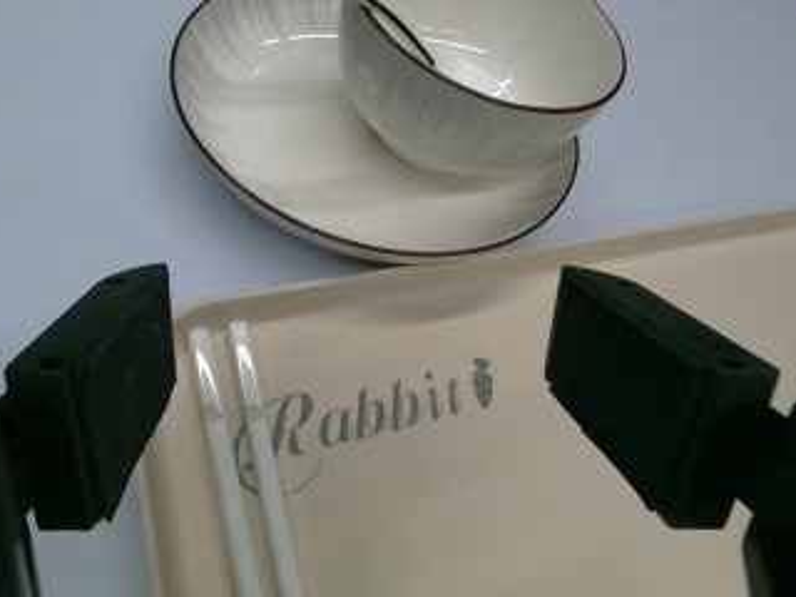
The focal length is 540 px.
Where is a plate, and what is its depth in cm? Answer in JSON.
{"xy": [294, 150], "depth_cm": 24.0}
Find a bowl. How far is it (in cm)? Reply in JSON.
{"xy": [476, 113], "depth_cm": 18.2}
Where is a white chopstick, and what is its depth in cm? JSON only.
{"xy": [272, 498], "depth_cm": 16.6}
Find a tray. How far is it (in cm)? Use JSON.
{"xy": [458, 498], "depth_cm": 18.0}
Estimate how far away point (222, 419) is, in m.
0.17
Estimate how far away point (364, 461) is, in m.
0.18
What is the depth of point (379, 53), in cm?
18.6
